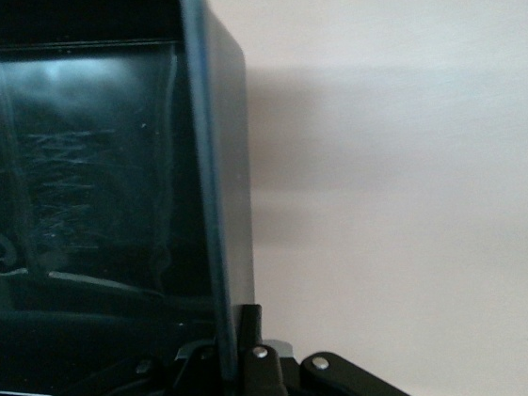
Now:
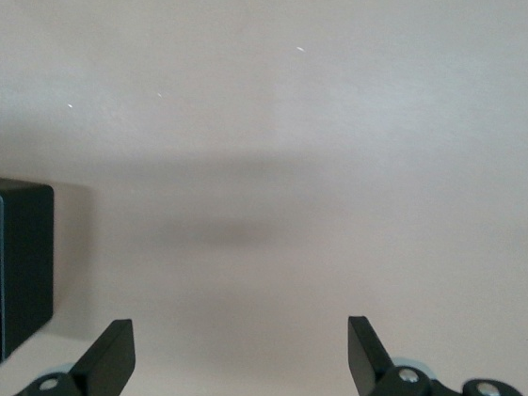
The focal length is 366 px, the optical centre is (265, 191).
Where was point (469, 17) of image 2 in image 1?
out of view
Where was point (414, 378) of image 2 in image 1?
on the gripper
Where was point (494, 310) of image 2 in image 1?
out of view
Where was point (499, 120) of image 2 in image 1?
out of view
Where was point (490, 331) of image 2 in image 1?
out of view
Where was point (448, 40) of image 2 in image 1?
out of view
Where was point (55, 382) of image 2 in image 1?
on the gripper
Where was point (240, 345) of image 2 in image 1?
out of view
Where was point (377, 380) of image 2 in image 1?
on the gripper
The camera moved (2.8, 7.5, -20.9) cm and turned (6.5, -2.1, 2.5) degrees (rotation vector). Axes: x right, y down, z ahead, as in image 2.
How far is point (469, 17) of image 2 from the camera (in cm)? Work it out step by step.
In image 1: out of view, so can't triangulate
Depth ~ 41.8 cm
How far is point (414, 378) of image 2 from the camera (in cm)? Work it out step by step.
In image 1: it moves with the camera, so can't triangulate
Depth ~ 10.1 cm
